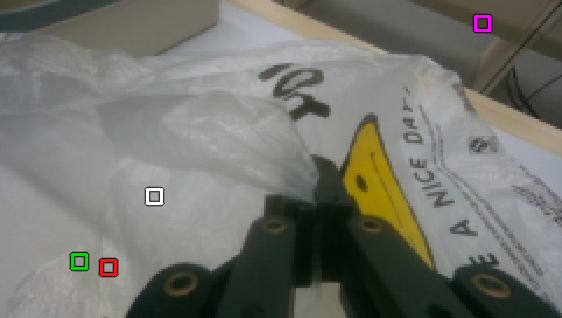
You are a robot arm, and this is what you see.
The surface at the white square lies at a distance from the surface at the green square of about 2.5 inches.
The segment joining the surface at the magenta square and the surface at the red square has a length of 64.9 inches.
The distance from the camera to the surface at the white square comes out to 8.5 inches.
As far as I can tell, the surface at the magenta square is 50.4 inches from the camera.
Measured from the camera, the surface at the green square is 7.6 inches away.
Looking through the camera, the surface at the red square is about 7.6 inches away.
